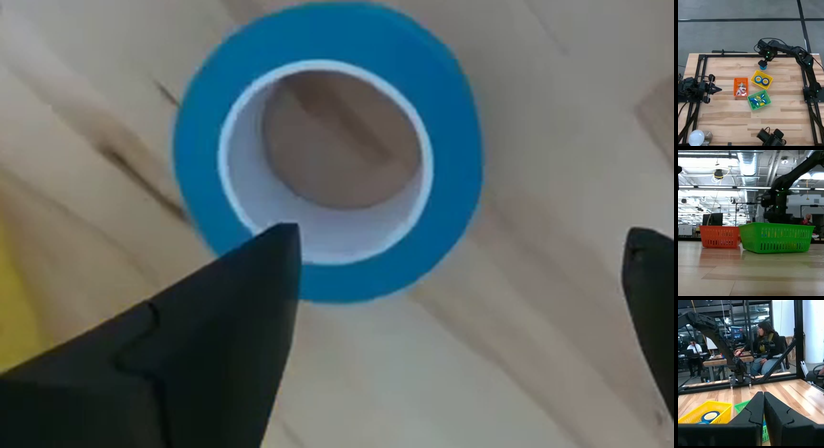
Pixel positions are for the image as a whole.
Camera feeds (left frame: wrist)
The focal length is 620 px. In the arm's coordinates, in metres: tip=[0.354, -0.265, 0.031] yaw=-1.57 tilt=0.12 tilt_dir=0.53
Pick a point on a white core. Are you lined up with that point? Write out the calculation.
White core: pixel (327, 153)
Going straight down, the gripper lands at: (463, 223)
Offset right in the picture ≈ -0.032 m
Offset up in the picture ≈ 0.007 m
Picture right, in the arm's axes = (cos(yaw), sin(yaw)) = (cos(-1.57), sin(-1.57)) = (0.001, -1.000)
Picture up, in the arm's axes = (-sin(yaw), cos(yaw)) = (1.000, 0.001)
Move = offset right * picture right + offset up * picture up = -0.032 * (0.001, -1.000) + 0.007 * (1.000, 0.001) = (0.007, 0.032) m
Goal = tip + move = (0.354, -0.265) + (0.007, 0.032) = (0.361, -0.233) m
Length of the move = sqrt(0.007^2 + 0.032^2) = 0.033 m
Lined up (within 0.02 m)? 0.033 >= 0.02, so no
